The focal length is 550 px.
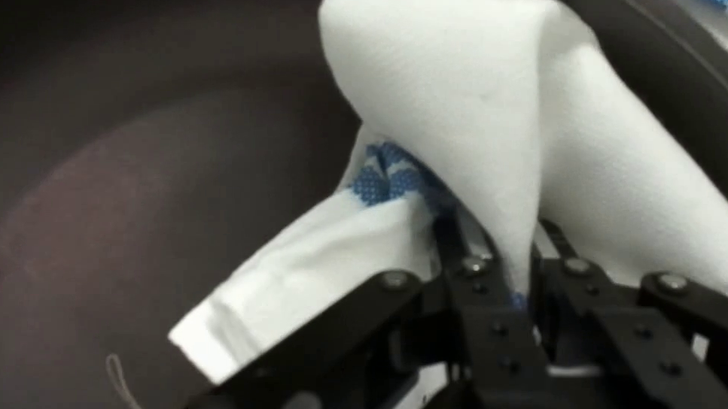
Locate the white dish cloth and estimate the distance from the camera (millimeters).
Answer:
(449,52), 135 millimeters

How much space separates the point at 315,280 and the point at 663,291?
9.6 centimetres

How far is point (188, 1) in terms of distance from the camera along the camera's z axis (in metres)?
0.167

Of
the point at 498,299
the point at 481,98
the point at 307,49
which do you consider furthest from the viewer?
the point at 307,49

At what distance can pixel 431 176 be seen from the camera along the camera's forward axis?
16.7 centimetres

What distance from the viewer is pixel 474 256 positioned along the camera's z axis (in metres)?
0.135

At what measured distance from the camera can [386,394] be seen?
0.120 metres

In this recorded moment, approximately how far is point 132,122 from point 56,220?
4.2cm

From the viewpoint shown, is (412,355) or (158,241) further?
(158,241)

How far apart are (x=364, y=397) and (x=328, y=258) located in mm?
64

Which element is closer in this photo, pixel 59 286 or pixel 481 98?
pixel 481 98

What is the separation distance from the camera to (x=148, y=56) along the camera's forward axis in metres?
0.178

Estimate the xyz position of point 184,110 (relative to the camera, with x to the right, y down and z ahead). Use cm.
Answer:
(-6.0, -3.2, 18.7)

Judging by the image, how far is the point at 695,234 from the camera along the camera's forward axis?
13.8cm

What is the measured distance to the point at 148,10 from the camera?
0.169 metres

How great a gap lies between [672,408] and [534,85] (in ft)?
0.273

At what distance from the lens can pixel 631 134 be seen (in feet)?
0.457

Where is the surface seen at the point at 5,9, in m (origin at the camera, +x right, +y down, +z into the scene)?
(-0.100, -0.055, 0.158)
